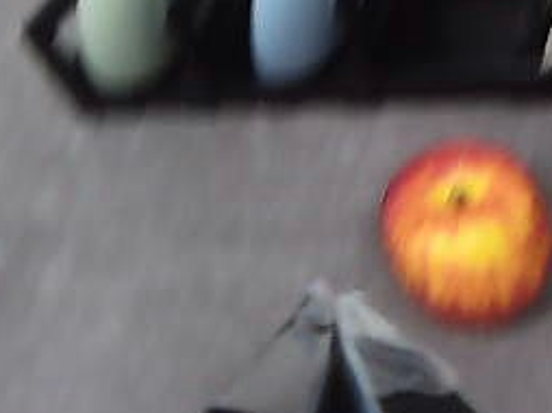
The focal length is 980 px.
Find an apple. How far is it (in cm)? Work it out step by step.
Position in the image: (466, 233)
Endpoints: (467, 140), (467, 324)
Size in pixels = 324 - 140 = 184 px
True size ≈ 7.6 cm
Distance = focal length · true size / size in pixels = 980 · 7.6 / 184 = 40.5 cm
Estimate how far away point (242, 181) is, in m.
0.55
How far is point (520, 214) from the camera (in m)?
0.38
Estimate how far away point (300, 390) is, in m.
0.10
